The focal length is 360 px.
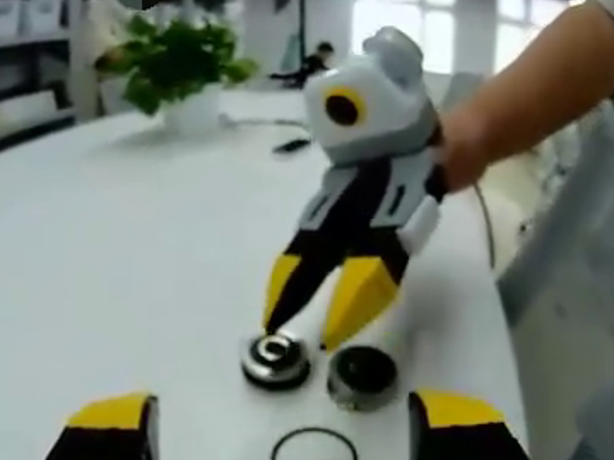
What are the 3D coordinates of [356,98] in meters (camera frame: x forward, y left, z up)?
(0.211, -0.031, 0.080)

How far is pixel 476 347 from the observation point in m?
0.242

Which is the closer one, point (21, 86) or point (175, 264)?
point (175, 264)

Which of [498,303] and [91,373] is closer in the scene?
[91,373]

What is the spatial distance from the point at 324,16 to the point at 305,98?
5.273 metres

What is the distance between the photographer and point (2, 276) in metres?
0.279

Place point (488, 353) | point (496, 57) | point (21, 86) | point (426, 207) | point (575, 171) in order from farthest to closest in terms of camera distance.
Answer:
point (496, 57)
point (21, 86)
point (575, 171)
point (488, 353)
point (426, 207)

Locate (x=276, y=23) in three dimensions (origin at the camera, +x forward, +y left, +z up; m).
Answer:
(4.635, 0.396, 2.991)

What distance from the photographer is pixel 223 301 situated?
0.926 ft

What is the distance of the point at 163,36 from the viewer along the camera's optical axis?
0.691 metres

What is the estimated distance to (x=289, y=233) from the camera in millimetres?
394

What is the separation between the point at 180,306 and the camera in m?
0.273

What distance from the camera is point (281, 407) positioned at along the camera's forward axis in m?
0.195

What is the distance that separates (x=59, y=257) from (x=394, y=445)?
0.358 m

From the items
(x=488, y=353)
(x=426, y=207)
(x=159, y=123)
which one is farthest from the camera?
(x=159, y=123)

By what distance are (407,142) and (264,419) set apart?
188 millimetres

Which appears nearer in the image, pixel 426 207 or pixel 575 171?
pixel 426 207

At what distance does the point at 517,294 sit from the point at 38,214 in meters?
0.604

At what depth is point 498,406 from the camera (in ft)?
0.629

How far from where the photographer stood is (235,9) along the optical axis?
3.982 meters

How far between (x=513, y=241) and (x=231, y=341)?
7.259 ft

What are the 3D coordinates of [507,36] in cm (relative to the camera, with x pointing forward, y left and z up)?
(404.6, -288.8, 269.8)

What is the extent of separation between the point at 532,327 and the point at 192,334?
0.977 ft
